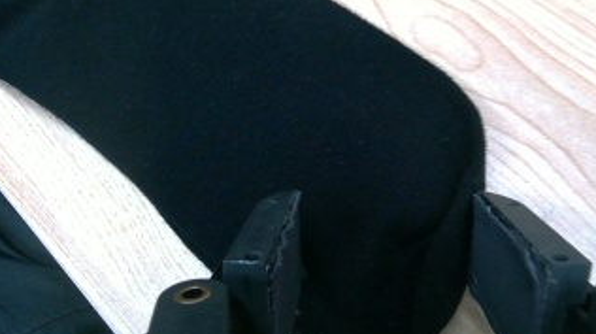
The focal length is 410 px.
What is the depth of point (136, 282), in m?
0.121
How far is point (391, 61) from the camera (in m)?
0.111
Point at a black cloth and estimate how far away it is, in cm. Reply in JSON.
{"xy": [244, 97], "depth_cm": 11.3}
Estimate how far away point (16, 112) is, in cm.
13.8
